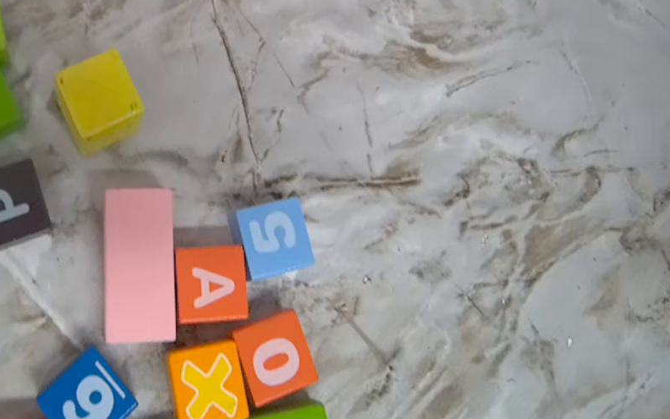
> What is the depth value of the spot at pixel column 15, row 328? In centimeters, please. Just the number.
21.5
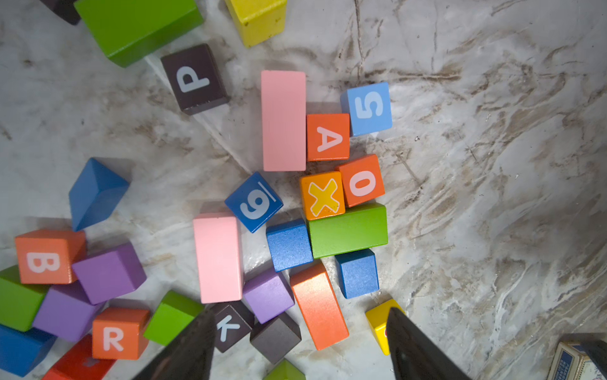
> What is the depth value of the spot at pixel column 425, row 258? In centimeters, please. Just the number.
19.1
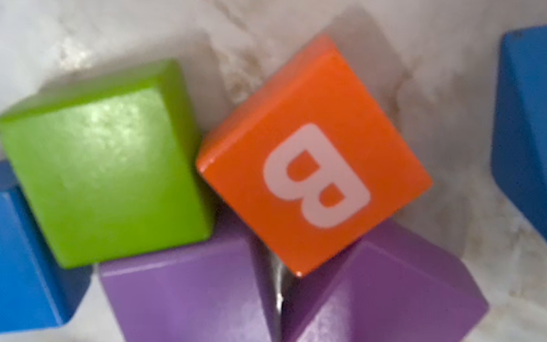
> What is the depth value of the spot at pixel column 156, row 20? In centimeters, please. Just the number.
7.8
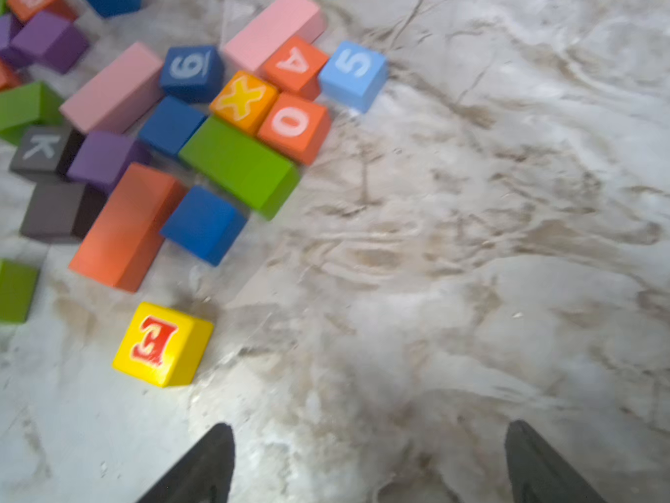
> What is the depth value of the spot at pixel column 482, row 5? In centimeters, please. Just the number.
20.9
